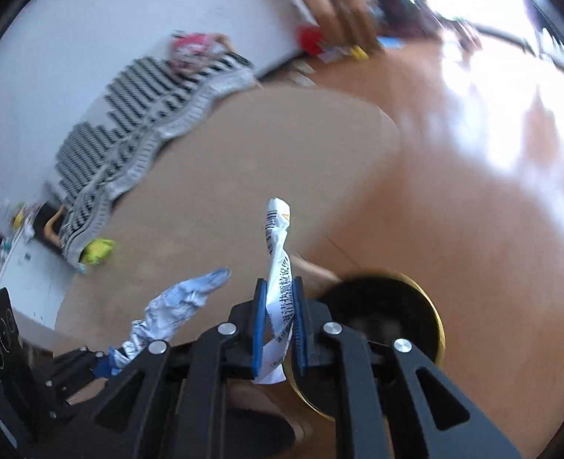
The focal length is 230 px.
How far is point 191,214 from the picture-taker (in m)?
0.297

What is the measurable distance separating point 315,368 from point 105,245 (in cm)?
52.1

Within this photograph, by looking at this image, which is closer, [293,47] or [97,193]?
[97,193]

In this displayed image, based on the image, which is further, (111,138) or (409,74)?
(111,138)

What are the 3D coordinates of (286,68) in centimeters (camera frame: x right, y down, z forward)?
(4.6, -154.7, 177.5)

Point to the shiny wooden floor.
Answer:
(481,174)

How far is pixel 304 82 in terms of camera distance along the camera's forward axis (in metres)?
1.378

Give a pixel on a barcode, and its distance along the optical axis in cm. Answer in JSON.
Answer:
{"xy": [270, 225], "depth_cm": 13.4}

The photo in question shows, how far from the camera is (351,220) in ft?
2.151

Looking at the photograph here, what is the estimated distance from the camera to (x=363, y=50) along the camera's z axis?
4.440 ft

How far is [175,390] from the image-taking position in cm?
5.7

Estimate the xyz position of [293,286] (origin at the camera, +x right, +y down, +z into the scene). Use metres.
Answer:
(0.006, 0.028, 0.111)

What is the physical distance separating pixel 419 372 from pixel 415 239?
0.622 meters

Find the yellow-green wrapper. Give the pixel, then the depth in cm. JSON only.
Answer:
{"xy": [98, 251], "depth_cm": 37.7}

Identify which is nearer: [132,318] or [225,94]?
[132,318]

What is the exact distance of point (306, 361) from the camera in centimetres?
6.6

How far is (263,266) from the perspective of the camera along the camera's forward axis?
201 mm

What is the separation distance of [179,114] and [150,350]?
1.218 metres

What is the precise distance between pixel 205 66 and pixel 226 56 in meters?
0.199

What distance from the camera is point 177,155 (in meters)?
0.465
